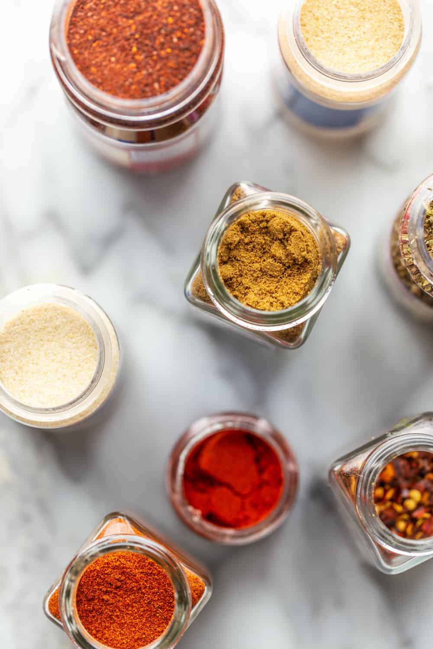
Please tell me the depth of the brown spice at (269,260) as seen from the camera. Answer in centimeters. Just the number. 29.0
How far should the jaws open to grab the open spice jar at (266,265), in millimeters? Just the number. 45
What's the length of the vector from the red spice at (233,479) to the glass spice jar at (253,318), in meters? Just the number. 0.071
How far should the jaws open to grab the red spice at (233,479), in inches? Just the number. 1.3
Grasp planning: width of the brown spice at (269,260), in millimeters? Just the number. 31
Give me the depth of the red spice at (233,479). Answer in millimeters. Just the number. 326
